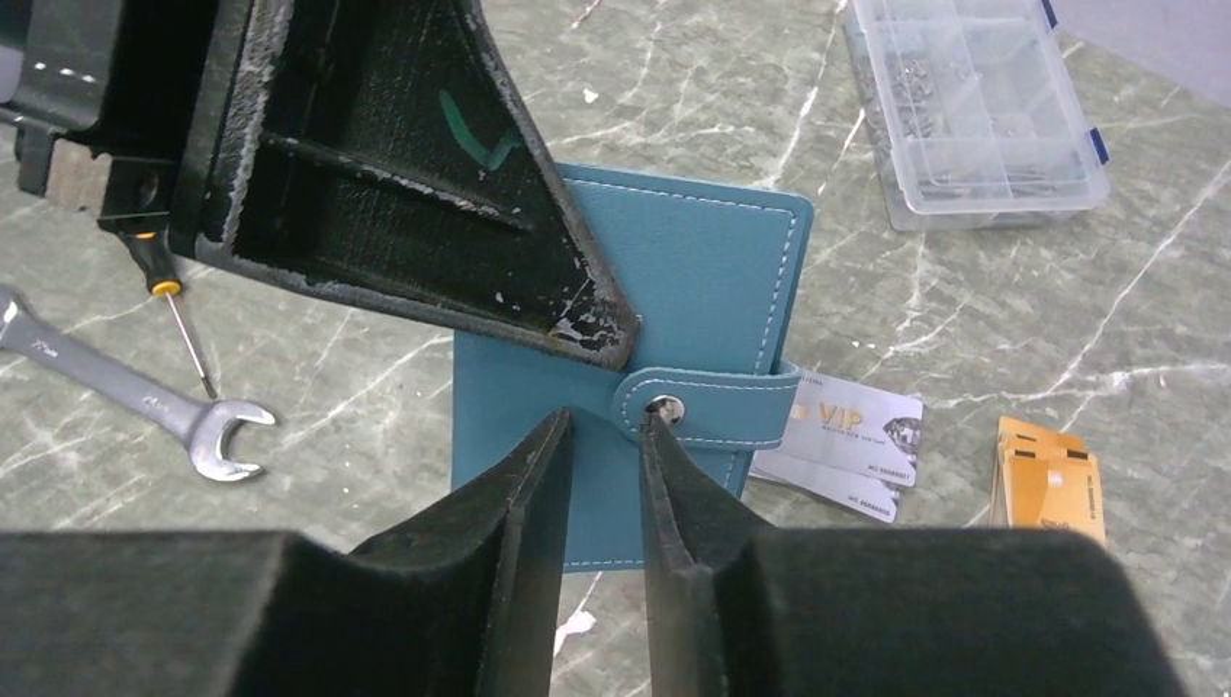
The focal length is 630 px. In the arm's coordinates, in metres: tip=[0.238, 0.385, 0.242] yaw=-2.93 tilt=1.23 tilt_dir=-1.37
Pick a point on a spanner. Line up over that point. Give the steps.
Spanner: pixel (147, 400)
Where the gripper would land: (602, 424)
Error right in the picture ≈ -0.272 m
Error up in the picture ≈ 0.065 m
Picture right, in the arm's axes = (cos(yaw), sin(yaw)) = (cos(-2.93), sin(-2.93)) = (-0.978, -0.210)
Picture up, in the arm's axes = (-sin(yaw), cos(yaw)) = (0.210, -0.978)
Move = error right × picture right + error up × picture up = -0.272 × (-0.978, -0.210) + 0.065 × (0.210, -0.978) = (0.280, -0.006) m
New position = tip + move = (0.238, 0.385) + (0.280, -0.006) = (0.518, 0.379) m
Distance to move = √(0.280² + (-0.006)²) = 0.280 m
Lined up before moving (within 0.02 m)? 0.280 ≥ 0.02, so no
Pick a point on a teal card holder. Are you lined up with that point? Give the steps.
Teal card holder: pixel (683, 278)
Where the gripper would land: (602, 424)
Error right in the picture ≈ 0.018 m
Error up in the picture ≈ 0.029 m
Picture right, in the arm's axes = (cos(yaw), sin(yaw)) = (cos(-2.93), sin(-2.93)) = (-0.978, -0.210)
Picture up, in the arm's axes = (-sin(yaw), cos(yaw)) = (0.210, -0.978)
Move = error right × picture right + error up × picture up = 0.018 × (-0.978, -0.210) + 0.029 × (0.210, -0.978) = (-0.012, -0.032) m
New position = tip + move = (0.238, 0.385) + (-0.012, -0.032) = (0.226, 0.353) m
Distance to move = √((-0.012)² + (-0.032)²) = 0.034 m
Lined up (within 0.02 m)? 0.034 ≥ 0.02, so no
